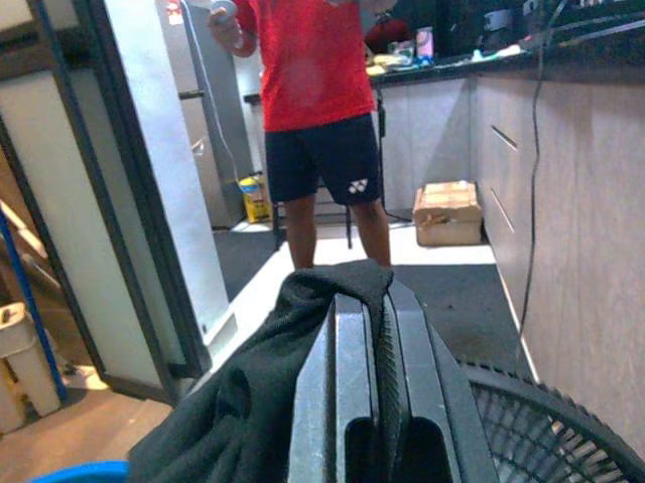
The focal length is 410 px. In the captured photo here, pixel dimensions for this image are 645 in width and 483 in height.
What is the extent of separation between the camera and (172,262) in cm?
111.9

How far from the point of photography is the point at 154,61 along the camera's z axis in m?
1.087

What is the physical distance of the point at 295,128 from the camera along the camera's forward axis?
1.166 metres

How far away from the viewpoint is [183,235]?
117.6 centimetres

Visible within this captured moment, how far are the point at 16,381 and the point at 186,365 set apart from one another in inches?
19.19

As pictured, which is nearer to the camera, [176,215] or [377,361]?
[377,361]

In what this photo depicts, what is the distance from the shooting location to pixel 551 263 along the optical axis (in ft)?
2.744

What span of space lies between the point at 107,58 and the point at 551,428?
1.080 metres

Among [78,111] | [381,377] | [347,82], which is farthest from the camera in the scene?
[347,82]

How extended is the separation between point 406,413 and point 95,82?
111.8 cm

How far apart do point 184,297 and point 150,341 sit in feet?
0.498

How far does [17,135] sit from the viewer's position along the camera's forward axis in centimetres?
98.2

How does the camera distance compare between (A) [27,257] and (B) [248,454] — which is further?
(A) [27,257]

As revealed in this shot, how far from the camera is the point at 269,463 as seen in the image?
0.089 m

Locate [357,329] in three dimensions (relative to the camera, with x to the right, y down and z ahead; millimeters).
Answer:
(7, 18, 80)

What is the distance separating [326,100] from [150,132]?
471 mm

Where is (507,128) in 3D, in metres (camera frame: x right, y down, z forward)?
(0.563, -0.327, 1.236)

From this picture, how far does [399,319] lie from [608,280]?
0.610 meters

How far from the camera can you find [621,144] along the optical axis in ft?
1.675

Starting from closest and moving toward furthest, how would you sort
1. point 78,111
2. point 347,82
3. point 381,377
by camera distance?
1. point 381,377
2. point 78,111
3. point 347,82

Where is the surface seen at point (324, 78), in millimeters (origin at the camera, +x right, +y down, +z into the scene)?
(7, -423, 1100)

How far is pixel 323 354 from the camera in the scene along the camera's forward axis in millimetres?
76
